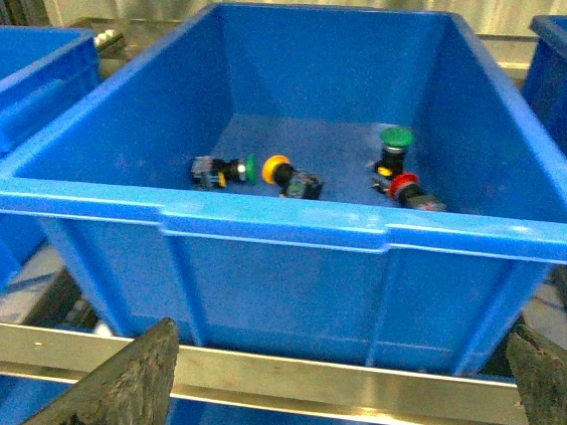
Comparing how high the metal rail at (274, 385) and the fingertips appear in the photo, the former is lower.
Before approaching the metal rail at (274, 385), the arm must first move 1 in to the left and 7 in down.
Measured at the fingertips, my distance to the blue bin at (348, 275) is 6 in.
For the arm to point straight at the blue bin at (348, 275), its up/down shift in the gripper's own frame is 3 in down.
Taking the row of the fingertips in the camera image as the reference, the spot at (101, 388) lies below it.
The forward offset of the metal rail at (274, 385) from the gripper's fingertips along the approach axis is 6 in.
